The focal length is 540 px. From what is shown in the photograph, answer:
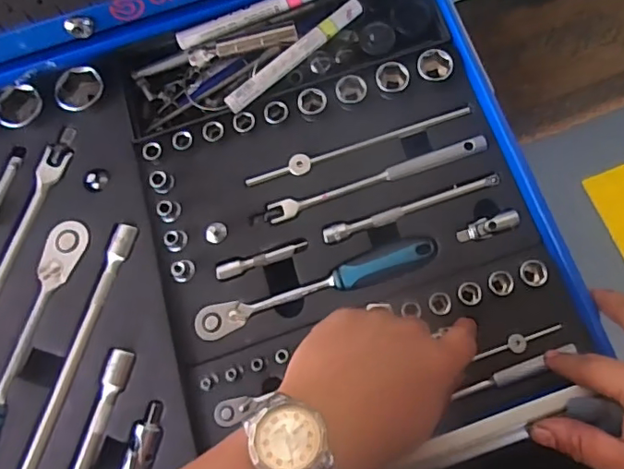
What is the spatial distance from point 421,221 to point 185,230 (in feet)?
0.621

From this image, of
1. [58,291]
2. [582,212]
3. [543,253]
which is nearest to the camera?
[543,253]

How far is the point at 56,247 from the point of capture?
1.476 ft

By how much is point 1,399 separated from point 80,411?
0.063 m

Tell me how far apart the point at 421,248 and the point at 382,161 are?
7.8 centimetres

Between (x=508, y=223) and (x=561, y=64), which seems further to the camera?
(x=561, y=64)

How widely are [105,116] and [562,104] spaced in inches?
46.34

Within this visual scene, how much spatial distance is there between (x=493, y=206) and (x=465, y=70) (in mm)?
117

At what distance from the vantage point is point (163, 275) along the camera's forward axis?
43.3 centimetres

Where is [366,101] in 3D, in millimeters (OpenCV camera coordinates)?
(47, -113, 442)

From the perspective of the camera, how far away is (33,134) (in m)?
0.473

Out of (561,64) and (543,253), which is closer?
(543,253)

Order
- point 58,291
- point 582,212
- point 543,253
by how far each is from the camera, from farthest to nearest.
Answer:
1. point 582,212
2. point 58,291
3. point 543,253

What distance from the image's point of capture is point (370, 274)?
16.35 inches

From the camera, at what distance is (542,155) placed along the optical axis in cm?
127.5

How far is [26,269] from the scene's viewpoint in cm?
44.9

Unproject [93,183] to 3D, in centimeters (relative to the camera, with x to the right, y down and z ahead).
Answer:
(-17.9, -4.4, 45.8)

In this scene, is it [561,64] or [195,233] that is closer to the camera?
[195,233]

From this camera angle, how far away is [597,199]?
4.045 feet

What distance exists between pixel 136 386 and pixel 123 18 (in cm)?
28.4

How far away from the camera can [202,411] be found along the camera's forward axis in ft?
1.334

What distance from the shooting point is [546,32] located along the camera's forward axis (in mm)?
1343

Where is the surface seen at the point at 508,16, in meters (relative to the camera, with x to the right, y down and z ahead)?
(0.536, -0.596, 1.378)
